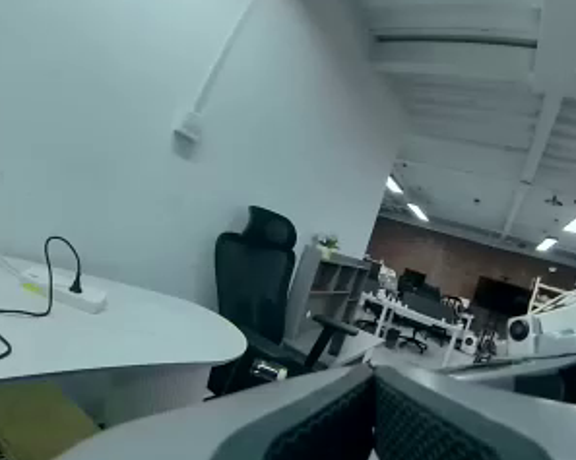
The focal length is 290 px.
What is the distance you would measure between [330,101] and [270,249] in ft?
3.139

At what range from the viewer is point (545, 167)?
2.138m

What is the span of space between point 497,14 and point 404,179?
9.742ft

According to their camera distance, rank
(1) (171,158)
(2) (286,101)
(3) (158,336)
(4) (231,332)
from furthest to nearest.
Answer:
1. (2) (286,101)
2. (1) (171,158)
3. (4) (231,332)
4. (3) (158,336)

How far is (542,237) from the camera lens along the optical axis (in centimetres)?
332.3

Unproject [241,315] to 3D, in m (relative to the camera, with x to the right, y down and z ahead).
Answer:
(-0.210, 0.371, 1.294)

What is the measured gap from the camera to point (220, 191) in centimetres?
131.5

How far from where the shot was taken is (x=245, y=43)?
46.04 inches

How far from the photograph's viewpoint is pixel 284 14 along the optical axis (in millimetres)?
1244

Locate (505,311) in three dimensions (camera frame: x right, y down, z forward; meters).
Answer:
(3.353, 1.364, 3.696)

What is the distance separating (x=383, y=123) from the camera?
2.208 m

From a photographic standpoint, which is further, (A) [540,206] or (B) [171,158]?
(A) [540,206]

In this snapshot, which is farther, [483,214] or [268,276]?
[483,214]

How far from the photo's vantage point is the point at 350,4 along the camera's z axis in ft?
4.999

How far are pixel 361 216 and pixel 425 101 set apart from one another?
119.0 centimetres

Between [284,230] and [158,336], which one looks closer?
[158,336]

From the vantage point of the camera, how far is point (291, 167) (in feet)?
5.236

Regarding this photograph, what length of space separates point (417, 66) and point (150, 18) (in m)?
1.551

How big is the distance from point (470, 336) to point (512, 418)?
4742 millimetres

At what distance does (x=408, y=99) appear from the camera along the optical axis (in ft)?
7.674

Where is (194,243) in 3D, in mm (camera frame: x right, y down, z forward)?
(-399, 58, 1286)

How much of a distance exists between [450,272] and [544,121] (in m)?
3.286

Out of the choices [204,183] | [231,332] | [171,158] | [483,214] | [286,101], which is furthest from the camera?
[483,214]
